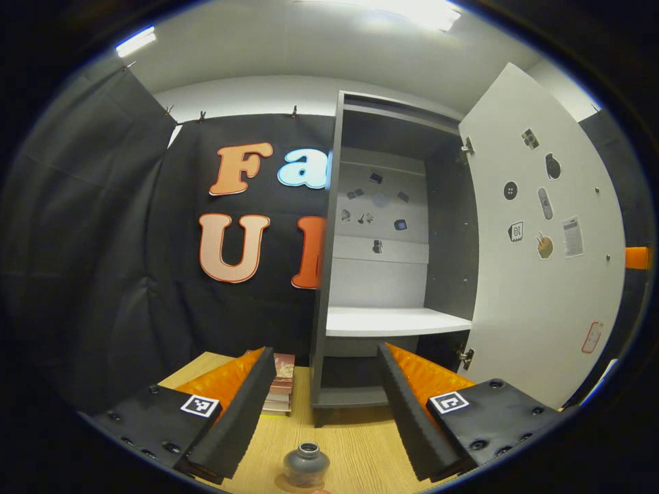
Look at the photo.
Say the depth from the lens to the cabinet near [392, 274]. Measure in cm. 68.3
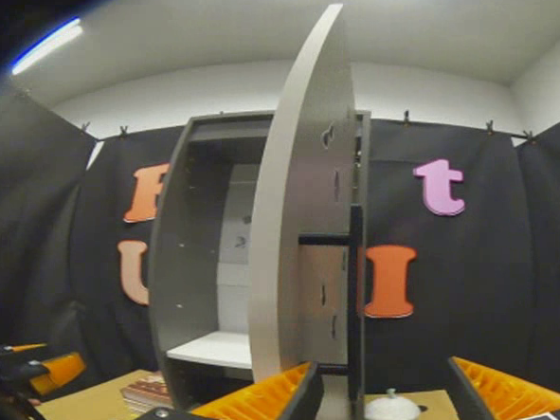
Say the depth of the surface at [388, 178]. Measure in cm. 94.2
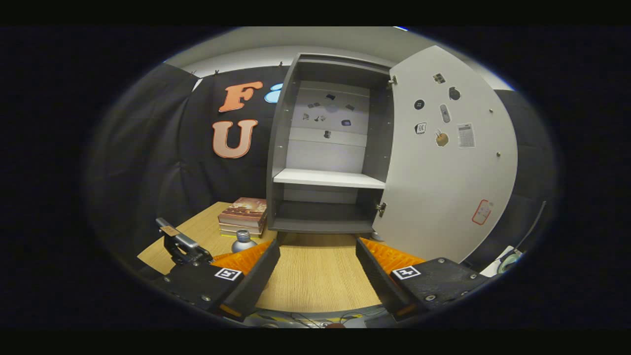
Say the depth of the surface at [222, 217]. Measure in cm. 50.9
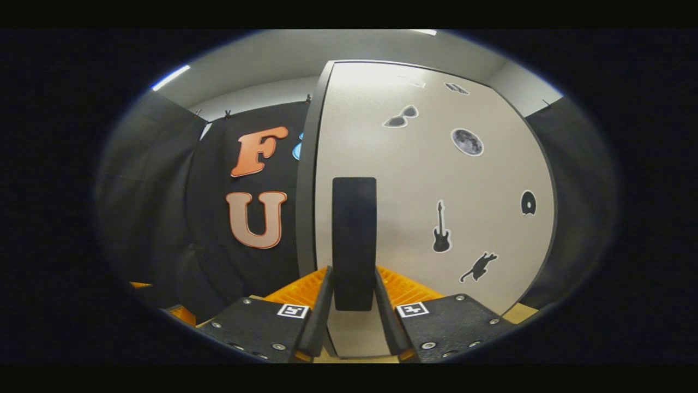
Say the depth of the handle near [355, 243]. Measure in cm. 13.1
